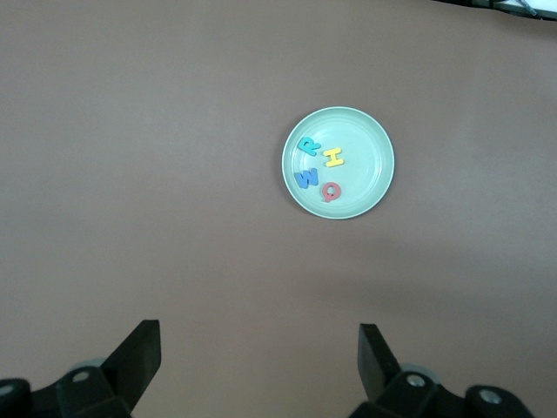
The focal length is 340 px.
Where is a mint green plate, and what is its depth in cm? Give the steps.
Pixel: (362, 178)
Edges: (338, 107), (338, 219)
Size in pixels = 219 - 107 = 112 px
Physical size: about 20.0 cm
Distance from the camera = focal length * physical size / size in pixels = 340 * 20.0 / 112 = 60.7 cm
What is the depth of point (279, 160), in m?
0.633
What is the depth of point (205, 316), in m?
0.663
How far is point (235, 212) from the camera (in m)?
0.644
